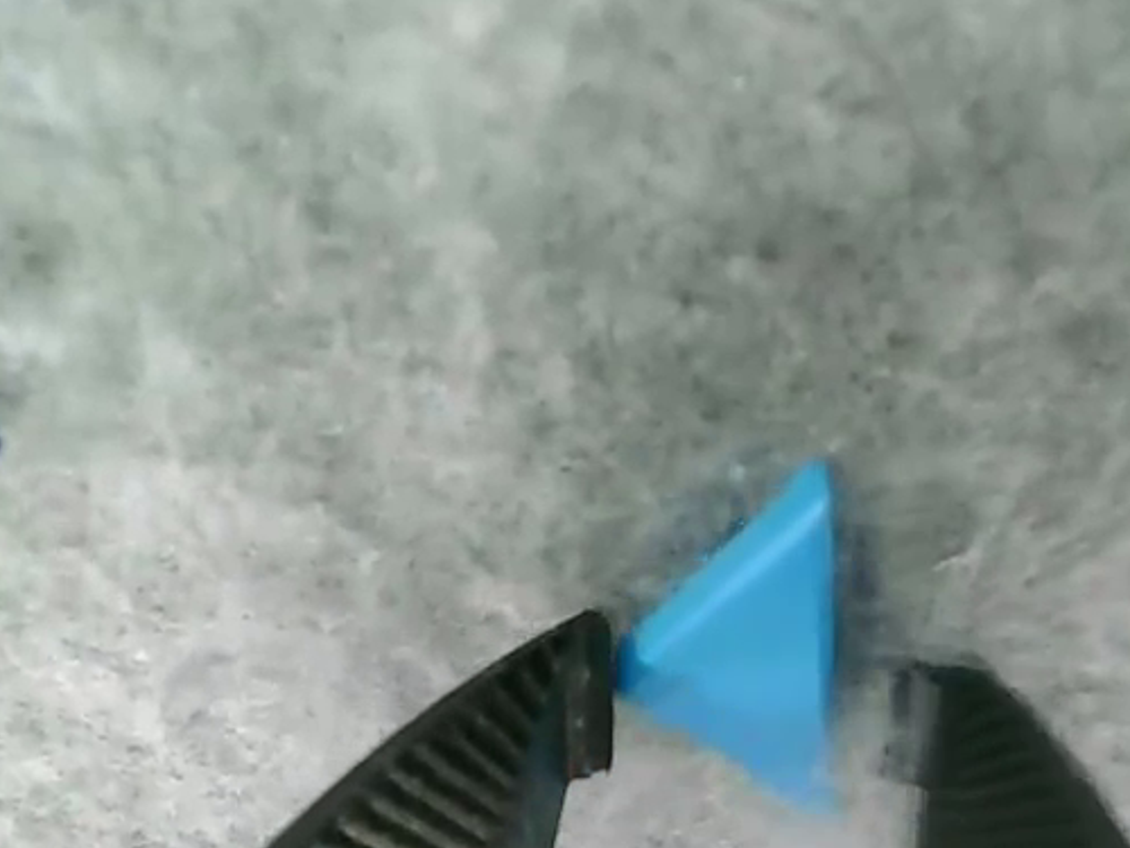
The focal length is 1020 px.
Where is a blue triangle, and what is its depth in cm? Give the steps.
Location: (744, 632)
Endpoints: (632, 631), (838, 637)
Size in the image = sqrt((838 - 632)**2 + (637 - 631)**2) = 206 px
Physical size ~ 2.2 cm
Distance = focal length * physical size / size in the image = 1020 * 2.2 / 206 = 10.9 cm
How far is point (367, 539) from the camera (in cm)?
11.5
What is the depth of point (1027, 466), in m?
0.10
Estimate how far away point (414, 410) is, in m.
0.10
